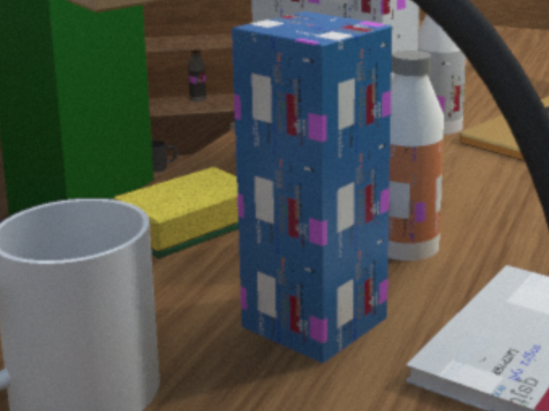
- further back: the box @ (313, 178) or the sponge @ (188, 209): the sponge
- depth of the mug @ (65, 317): 50 centimetres
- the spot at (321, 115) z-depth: 51 centimetres
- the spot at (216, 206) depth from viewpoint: 74 centimetres
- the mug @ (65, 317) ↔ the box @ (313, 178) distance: 16 centimetres
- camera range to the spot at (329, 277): 56 centimetres
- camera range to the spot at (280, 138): 54 centimetres
